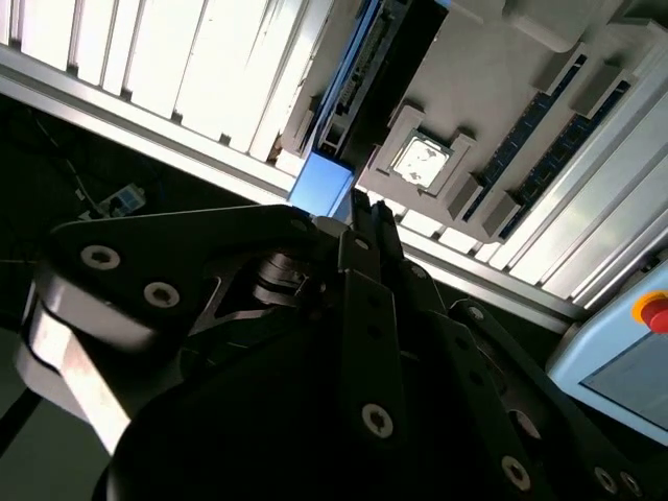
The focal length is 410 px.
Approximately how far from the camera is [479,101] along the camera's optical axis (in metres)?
0.302

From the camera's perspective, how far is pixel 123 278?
0.071 meters

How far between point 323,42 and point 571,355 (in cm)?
36.6

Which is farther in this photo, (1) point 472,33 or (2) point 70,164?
(2) point 70,164

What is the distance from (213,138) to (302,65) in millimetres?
91

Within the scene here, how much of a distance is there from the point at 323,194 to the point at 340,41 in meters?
0.162

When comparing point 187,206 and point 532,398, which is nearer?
point 532,398

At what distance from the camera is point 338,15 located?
279 millimetres

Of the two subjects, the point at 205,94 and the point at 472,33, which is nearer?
the point at 472,33

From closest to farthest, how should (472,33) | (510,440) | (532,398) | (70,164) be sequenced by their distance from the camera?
1. (510,440)
2. (532,398)
3. (472,33)
4. (70,164)

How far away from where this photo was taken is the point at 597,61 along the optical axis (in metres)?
0.284

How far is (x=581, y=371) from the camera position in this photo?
1.349 feet

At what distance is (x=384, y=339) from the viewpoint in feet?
0.274

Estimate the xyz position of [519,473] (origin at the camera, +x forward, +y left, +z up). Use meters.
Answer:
(0.067, -0.031, -0.037)

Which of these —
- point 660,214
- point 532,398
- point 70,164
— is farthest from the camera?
point 70,164

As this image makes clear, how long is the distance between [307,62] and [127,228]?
0.254 m

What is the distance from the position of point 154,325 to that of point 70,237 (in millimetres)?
24

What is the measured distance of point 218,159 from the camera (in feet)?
1.118

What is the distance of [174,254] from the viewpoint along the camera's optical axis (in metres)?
0.082

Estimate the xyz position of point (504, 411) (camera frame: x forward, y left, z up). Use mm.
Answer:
(80, -33, -32)

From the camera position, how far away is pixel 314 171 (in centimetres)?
17.4

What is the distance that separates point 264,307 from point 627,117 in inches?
13.43

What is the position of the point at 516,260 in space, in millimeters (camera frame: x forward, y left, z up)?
(387, -172, -11)
